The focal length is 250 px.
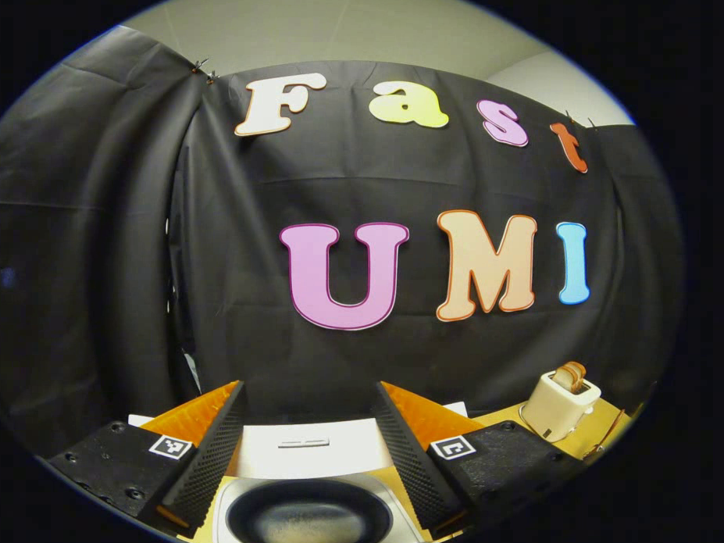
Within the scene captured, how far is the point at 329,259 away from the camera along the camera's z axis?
582mm

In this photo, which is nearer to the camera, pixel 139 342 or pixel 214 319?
pixel 139 342

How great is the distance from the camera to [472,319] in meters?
0.597

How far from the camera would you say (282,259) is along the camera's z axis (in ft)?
1.891

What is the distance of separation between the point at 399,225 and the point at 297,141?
0.371 meters

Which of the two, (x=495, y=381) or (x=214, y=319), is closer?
(x=214, y=319)

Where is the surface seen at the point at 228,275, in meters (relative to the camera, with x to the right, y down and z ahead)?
(-0.322, 0.010, 0.544)

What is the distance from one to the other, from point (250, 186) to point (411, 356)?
646 mm

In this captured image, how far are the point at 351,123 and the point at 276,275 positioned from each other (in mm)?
507

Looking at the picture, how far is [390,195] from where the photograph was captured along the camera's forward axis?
570 mm

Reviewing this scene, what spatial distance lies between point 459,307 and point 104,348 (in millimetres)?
803

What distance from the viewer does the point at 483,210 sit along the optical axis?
573mm

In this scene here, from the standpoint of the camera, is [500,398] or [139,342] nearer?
[139,342]

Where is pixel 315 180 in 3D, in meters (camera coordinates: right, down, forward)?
(-0.106, -0.258, 0.573)

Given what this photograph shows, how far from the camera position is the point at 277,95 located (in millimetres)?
567

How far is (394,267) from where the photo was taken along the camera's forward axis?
576 millimetres

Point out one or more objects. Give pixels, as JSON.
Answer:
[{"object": "toaster", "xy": [559, 403]}]

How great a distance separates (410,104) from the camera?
0.561 metres
